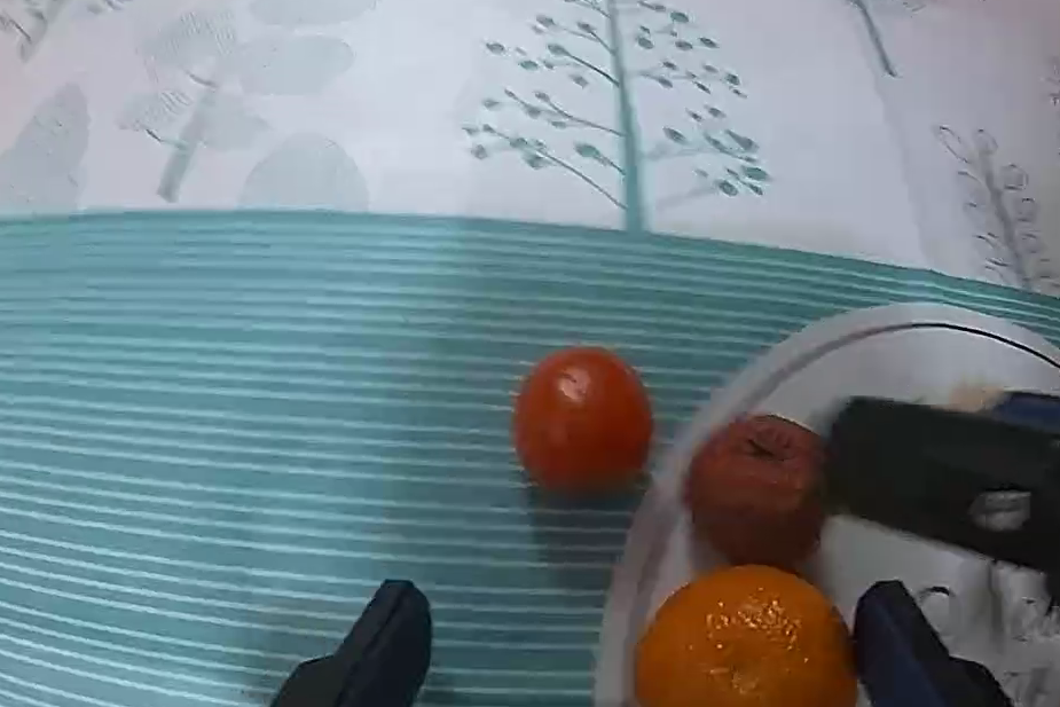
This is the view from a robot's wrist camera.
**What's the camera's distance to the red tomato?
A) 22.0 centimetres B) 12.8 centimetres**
B) 12.8 centimetres

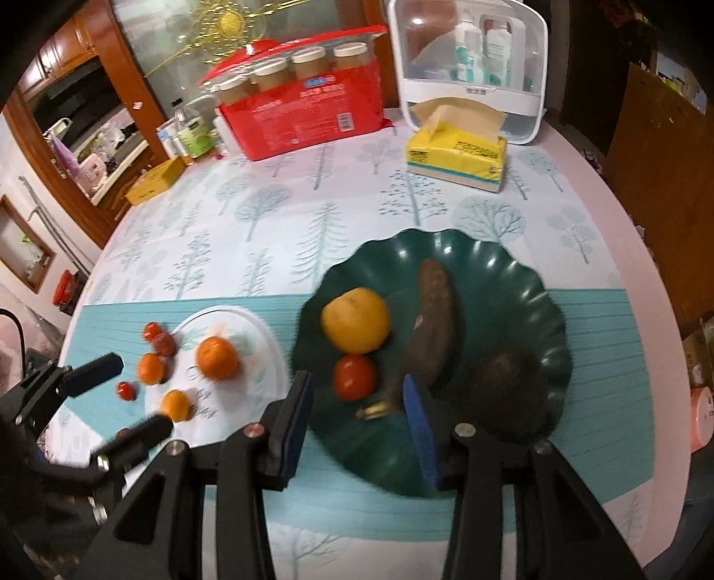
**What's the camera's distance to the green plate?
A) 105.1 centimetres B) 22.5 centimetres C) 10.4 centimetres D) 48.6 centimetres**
B) 22.5 centimetres

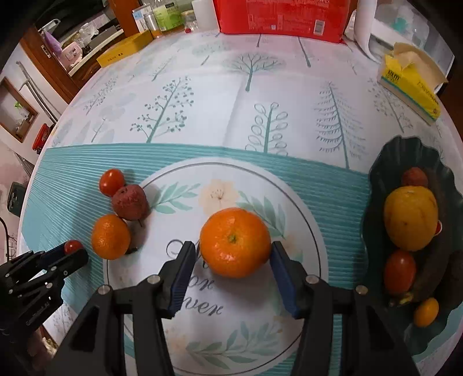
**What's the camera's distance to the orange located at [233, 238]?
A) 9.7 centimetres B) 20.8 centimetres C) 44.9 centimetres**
A) 9.7 centimetres

